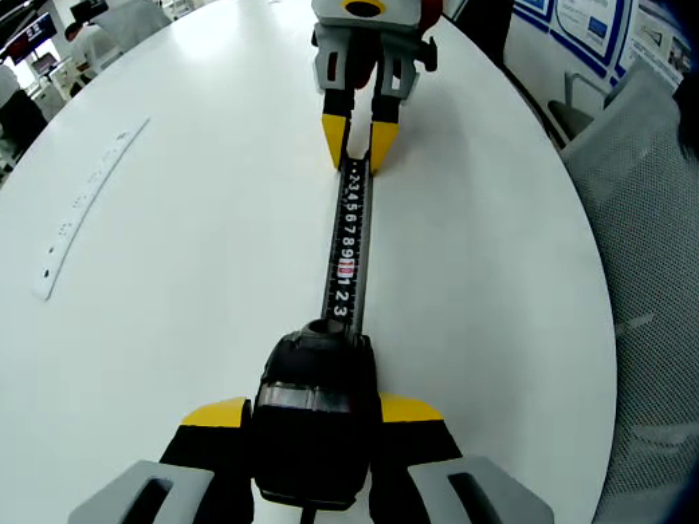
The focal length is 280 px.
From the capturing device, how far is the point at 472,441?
0.146m

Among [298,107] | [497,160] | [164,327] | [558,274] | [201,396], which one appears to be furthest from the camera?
[298,107]

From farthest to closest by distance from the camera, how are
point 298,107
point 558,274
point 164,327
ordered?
1. point 298,107
2. point 558,274
3. point 164,327

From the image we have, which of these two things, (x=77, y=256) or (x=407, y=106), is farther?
(x=407, y=106)

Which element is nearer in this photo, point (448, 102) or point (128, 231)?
point (128, 231)

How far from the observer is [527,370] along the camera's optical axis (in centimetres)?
16.5

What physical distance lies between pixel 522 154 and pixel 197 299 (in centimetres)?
35.7

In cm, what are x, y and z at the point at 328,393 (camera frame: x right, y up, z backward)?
(-0.6, -4.3, -8.6)

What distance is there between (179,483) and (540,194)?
0.333 metres

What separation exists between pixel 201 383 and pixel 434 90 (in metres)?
0.414

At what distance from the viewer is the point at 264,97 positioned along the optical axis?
31.3 centimetres

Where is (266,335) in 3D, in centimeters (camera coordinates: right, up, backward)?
(-5.4, -4.9, -17.7)

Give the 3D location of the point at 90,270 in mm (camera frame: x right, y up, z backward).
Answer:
(-254, -9, -195)

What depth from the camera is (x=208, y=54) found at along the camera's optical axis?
428mm

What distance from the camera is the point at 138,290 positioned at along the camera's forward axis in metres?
0.188

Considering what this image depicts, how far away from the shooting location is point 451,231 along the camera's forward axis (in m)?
0.216

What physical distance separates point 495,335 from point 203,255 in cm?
22.8

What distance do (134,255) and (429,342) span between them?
0.831ft

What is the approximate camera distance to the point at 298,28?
47.1cm

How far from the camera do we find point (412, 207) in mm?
227

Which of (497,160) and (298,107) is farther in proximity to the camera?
(298,107)

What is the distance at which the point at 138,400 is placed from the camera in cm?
14.8

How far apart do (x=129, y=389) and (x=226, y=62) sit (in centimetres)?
52.6
